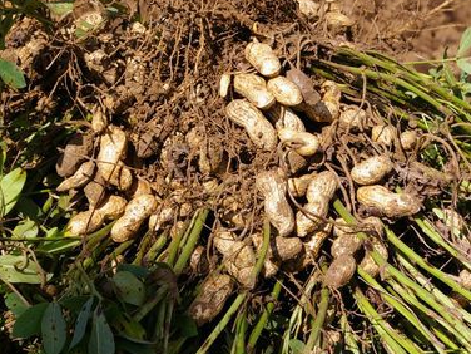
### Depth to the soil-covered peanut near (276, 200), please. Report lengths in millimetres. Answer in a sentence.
From the lens, the soil-covered peanut near (276, 200) is about 766 millimetres away.

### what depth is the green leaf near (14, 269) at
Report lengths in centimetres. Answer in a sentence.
From the lens, the green leaf near (14, 269) is about 74.0 centimetres away.

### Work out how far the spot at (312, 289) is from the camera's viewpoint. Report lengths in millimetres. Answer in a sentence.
Relative to the camera, the spot at (312, 289) sits at a depth of 789 millimetres.

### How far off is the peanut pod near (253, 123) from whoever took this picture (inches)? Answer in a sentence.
In this image, the depth of the peanut pod near (253, 123) is roughly 31.0 inches.

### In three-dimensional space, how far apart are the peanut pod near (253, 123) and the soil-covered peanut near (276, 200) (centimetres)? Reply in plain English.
Straight-line distance, the peanut pod near (253, 123) to the soil-covered peanut near (276, 200): 5.3 centimetres.

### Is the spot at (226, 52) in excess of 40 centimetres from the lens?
yep

